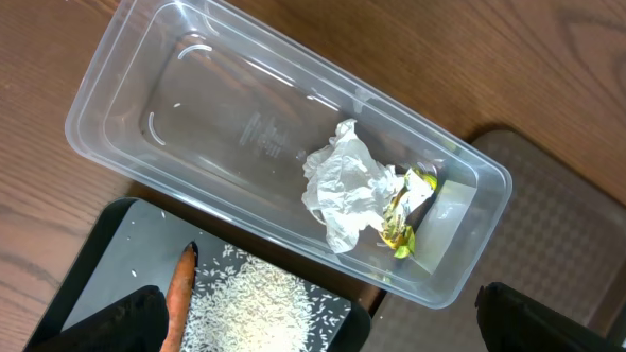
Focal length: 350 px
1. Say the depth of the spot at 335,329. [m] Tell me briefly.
The spot at 335,329 sits about 0.374m away.
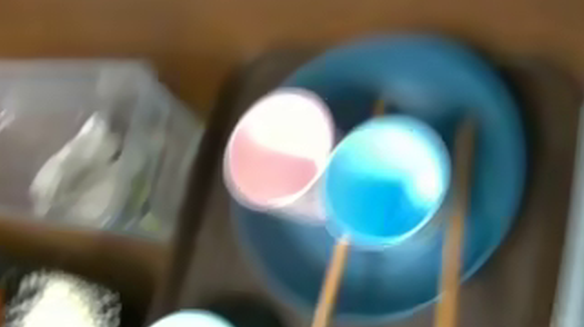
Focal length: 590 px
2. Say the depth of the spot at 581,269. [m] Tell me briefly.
The spot at 581,269 sits about 0.275m away.
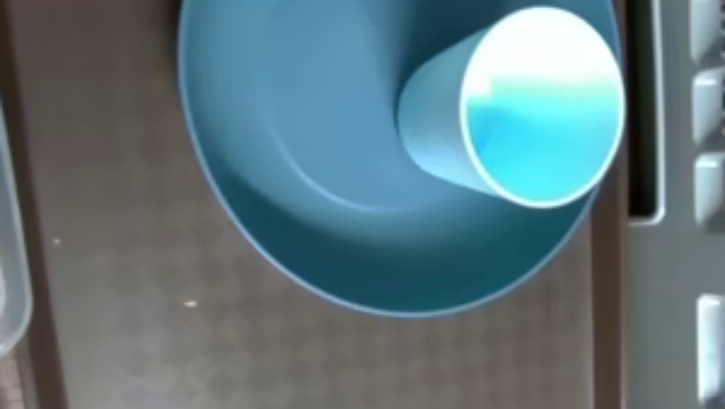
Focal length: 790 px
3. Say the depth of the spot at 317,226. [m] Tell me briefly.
The spot at 317,226 sits about 0.362m away.
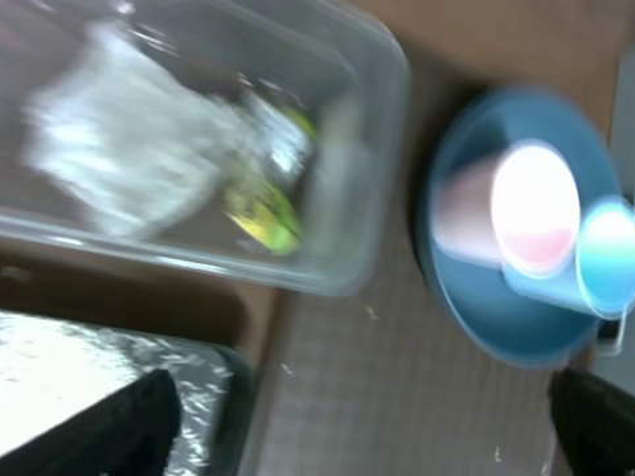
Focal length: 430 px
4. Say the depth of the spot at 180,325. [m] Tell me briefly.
The spot at 180,325 sits about 0.265m away.
